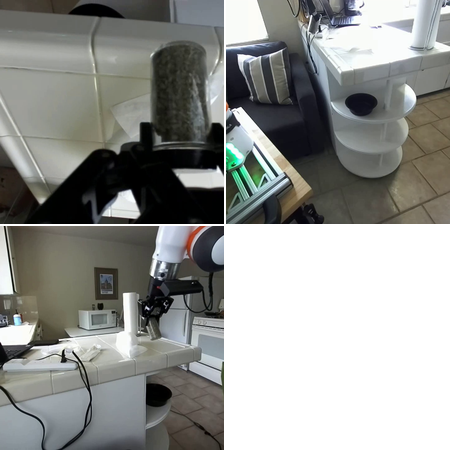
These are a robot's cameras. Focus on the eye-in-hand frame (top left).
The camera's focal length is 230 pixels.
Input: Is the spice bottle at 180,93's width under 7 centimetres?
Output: Yes.
